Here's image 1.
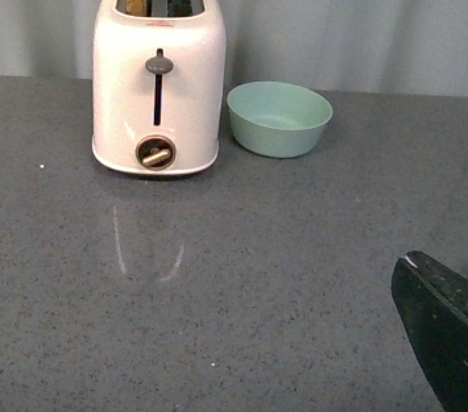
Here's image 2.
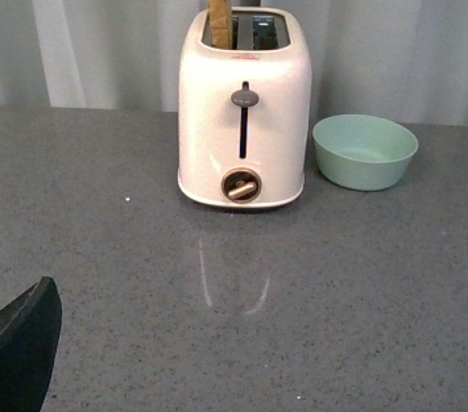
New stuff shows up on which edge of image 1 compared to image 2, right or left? right
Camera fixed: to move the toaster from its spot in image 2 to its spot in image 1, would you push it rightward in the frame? no
